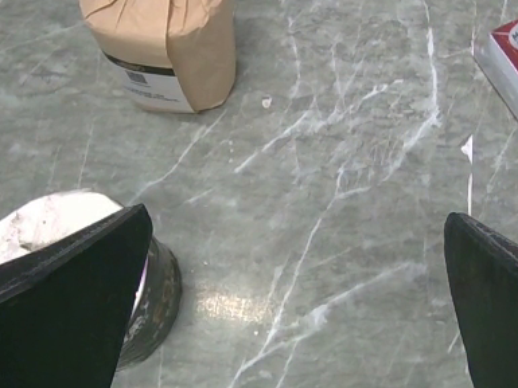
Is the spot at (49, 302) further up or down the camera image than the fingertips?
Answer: down
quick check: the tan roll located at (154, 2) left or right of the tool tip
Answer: left
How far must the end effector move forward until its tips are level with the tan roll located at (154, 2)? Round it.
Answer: 8 inches
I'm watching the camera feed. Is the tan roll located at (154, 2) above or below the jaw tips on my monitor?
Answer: above
